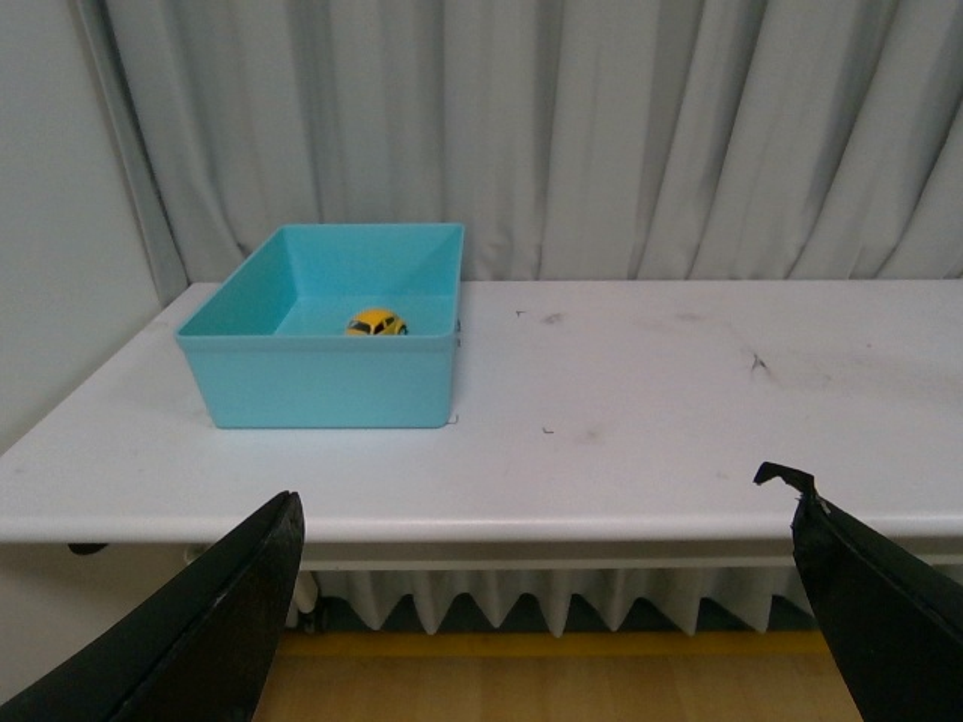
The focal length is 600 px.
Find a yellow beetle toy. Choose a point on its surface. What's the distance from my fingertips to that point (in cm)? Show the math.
Where the fingertips would meet: pixel (533, 496), depth ≈ 10.2 cm
Yellow beetle toy: pixel (378, 322), depth ≈ 67.9 cm
Ahead = object depth - fingertip depth = 67.9 - 10.2 = 57.7 cm
Right of the fingertips ≈ -12.5 cm
Down from the fingertips ≈ -7.5 cm
Distance = sqrt(ahead^2 + right^2 + down^2) = sqrt(57.7^2 + (-12.5)^2 + (-7.5)^2) = 59.5 cm
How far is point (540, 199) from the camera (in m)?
0.746
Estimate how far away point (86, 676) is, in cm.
6.3
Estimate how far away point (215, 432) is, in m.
0.551
